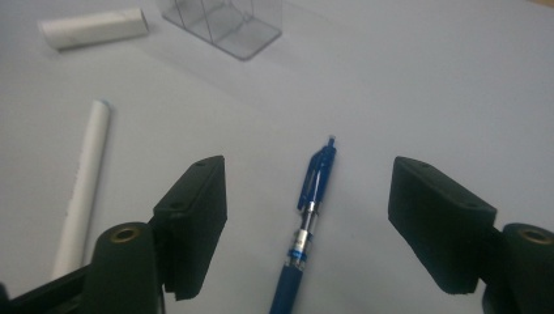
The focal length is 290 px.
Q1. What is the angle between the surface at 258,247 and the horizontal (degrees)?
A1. 0

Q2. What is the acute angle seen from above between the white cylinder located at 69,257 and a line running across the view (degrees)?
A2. 80

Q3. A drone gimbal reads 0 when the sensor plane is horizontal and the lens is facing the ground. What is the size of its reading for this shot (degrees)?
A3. 33

